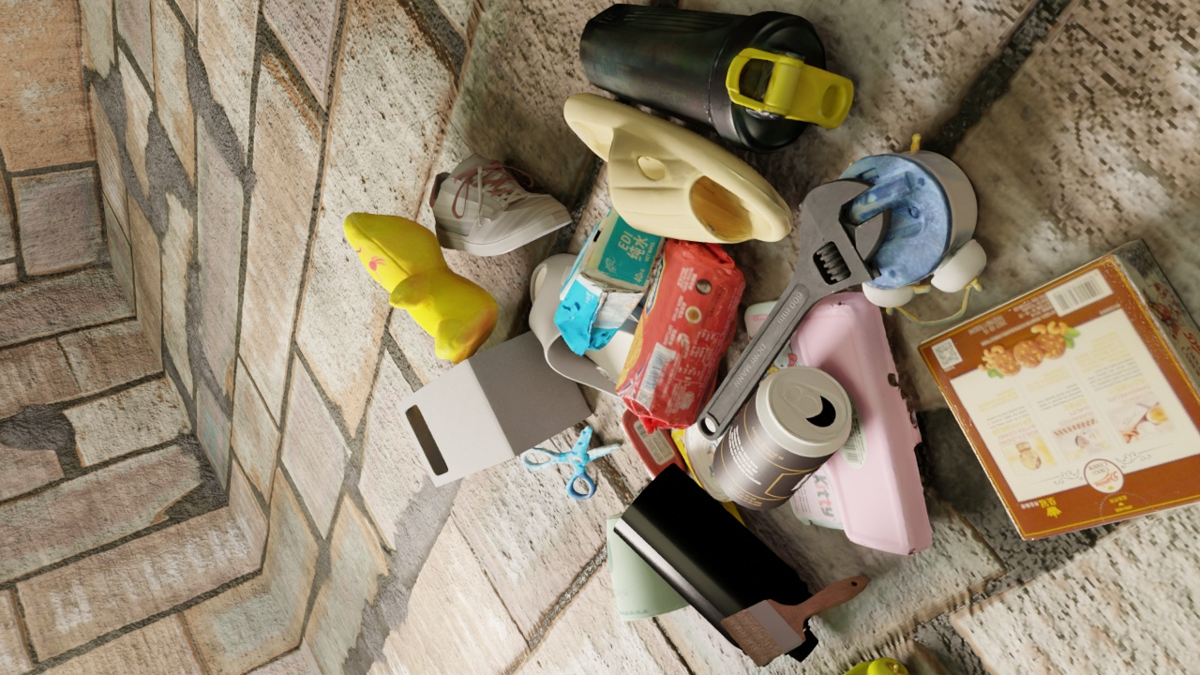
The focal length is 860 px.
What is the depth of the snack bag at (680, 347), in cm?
73.4
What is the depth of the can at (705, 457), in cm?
76.8
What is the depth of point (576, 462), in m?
0.97
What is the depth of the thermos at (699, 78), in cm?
64.6
